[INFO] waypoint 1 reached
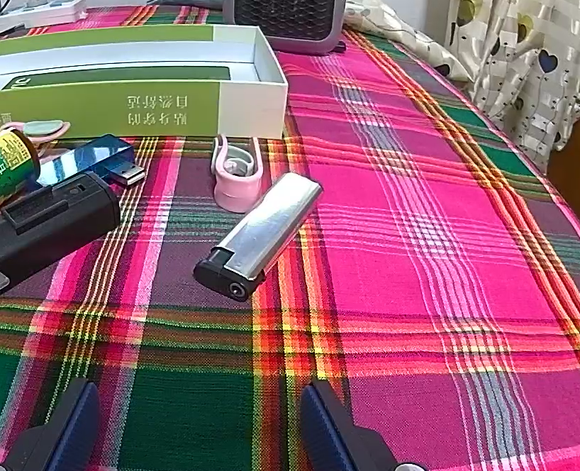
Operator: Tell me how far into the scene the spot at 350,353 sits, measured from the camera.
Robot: 0.141 meters
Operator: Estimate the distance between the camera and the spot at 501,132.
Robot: 0.340 meters
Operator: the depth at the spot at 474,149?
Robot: 0.294 meters
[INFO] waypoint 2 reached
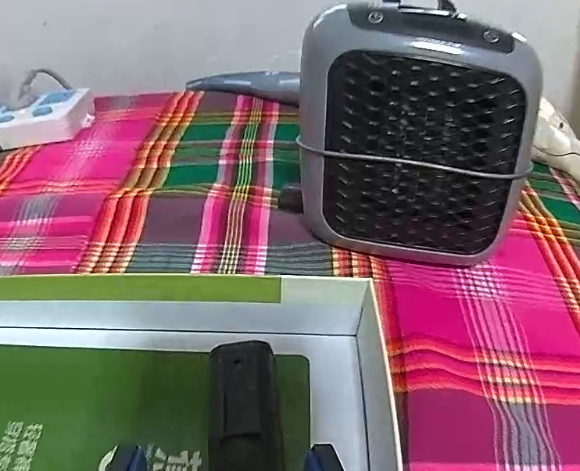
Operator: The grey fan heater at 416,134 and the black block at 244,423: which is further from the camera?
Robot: The grey fan heater
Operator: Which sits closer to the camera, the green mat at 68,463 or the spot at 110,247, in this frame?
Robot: The green mat at 68,463
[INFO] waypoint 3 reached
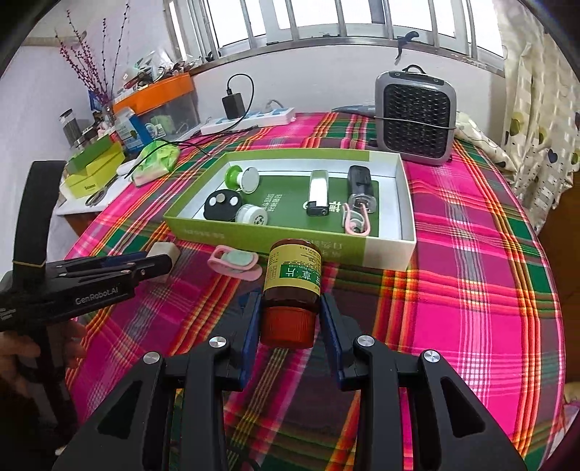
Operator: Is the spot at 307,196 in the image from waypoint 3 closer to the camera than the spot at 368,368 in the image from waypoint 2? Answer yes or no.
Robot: No
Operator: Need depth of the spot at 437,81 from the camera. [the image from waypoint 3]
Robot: 0.175 meters
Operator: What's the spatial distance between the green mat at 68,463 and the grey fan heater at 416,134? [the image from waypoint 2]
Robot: 0.203 meters
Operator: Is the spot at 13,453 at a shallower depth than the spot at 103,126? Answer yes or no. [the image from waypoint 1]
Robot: Yes
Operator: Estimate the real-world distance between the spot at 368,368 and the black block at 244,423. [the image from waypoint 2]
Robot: 0.057 meters
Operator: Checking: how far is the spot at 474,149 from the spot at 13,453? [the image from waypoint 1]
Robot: 0.315 meters
